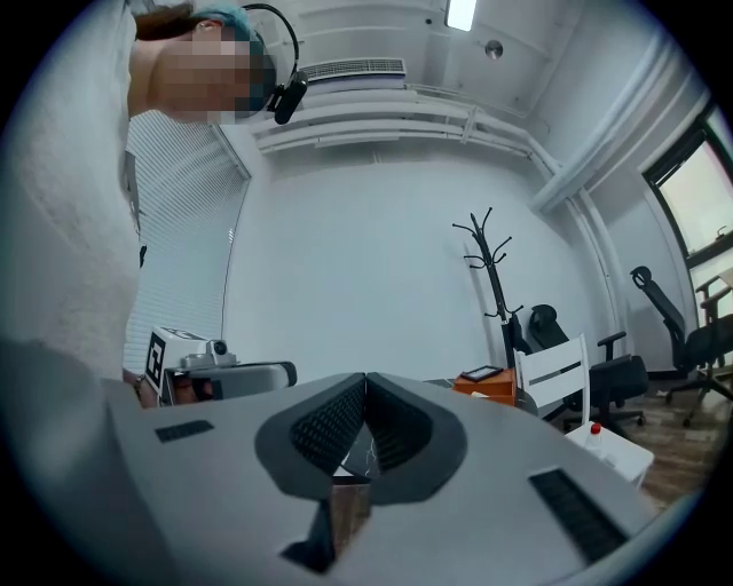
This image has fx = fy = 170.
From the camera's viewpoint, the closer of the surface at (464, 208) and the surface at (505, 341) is the surface at (505, 341).
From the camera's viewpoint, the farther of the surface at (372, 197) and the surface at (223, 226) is the surface at (372, 197).
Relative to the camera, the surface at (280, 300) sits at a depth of 115.2 cm.
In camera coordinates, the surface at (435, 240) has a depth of 125.9 cm.
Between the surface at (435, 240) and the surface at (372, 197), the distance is 64.8 cm.
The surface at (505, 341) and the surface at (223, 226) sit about 195.0 cm from each other.
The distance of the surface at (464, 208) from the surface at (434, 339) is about 116.7 cm.
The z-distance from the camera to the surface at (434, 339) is 106.7 cm.
